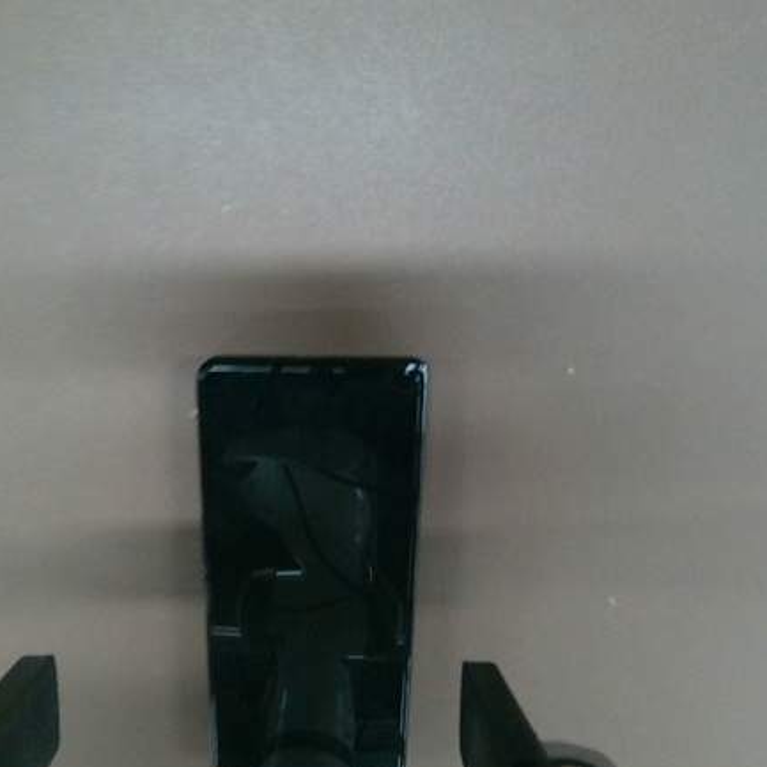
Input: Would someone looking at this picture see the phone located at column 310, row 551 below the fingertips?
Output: No
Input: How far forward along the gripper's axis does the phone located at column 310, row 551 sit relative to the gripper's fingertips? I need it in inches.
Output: 2.3 in
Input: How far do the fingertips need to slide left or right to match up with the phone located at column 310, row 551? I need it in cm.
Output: Right 1.1 cm
